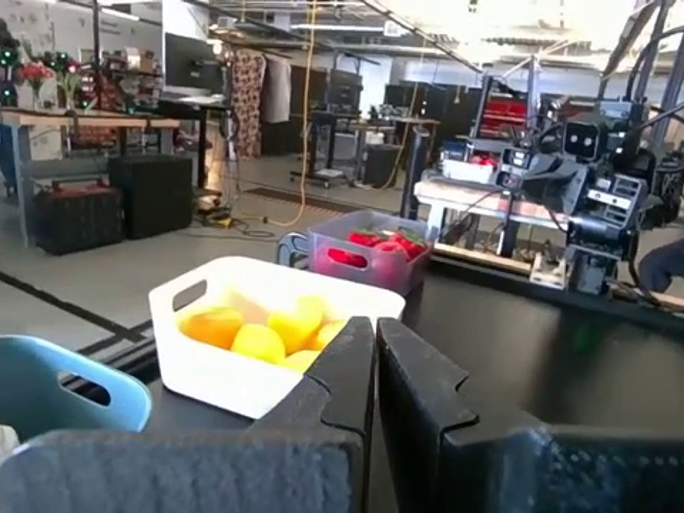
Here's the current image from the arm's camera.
From the camera, how far is point (x=295, y=358)? [millimetres] Tell me briefly.
About 368 millimeters.
Say which is nearer to the lens: point (x=166, y=335) or point (x=527, y=479). Tell me briefly.
That would be point (x=527, y=479).
Camera-wise, point (x=596, y=321) or point (x=241, y=204), which is closer? Tell me briefly.
The closer one is point (x=596, y=321).
From where this photo was taken, how far away is point (x=408, y=114)? [millimetres] Tell me briefly.
Close to 4950 millimeters.
I'd like the distance from the camera to point (x=161, y=252). [millimetres] Tell me briefly.
About 3191 millimeters.
